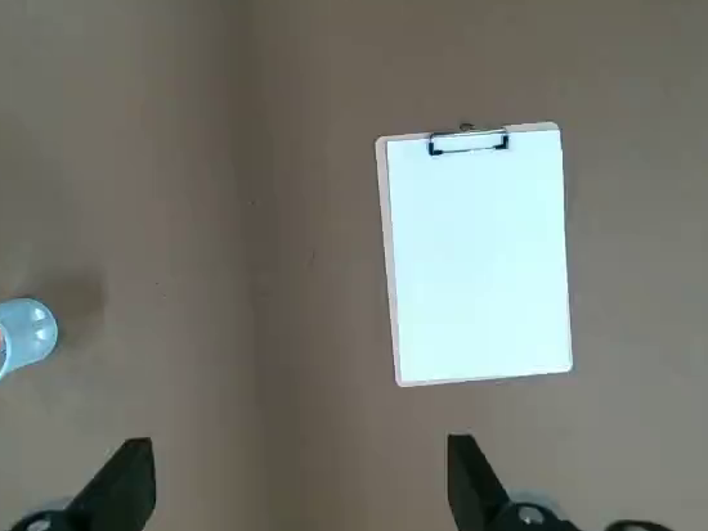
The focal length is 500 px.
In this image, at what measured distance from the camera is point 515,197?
620 millimetres

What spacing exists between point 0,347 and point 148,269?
0.622 feet

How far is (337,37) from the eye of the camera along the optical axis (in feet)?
1.96

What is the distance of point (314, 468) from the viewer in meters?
0.63

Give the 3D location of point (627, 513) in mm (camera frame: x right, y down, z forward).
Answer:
(350, 319, 650)

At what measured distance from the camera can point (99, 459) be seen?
617mm

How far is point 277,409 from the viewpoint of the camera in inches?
24.53

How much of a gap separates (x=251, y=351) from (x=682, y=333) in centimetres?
54.1

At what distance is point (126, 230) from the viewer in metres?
0.60

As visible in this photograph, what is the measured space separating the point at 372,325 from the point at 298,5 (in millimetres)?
400

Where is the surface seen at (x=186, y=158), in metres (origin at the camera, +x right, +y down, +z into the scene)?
(-0.205, -0.131, 0.599)

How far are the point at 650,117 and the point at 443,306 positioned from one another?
0.34 m

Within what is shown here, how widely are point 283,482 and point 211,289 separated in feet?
0.86

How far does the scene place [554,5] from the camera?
1.992 ft

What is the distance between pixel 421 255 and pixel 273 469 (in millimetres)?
330

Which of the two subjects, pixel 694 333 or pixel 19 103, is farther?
pixel 694 333

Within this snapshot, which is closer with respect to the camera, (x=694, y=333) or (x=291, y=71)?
(x=291, y=71)

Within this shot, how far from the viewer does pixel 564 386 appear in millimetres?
637

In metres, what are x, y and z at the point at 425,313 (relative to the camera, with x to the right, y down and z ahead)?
(0.088, 0.059, 0.624)

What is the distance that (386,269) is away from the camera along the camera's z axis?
618 millimetres
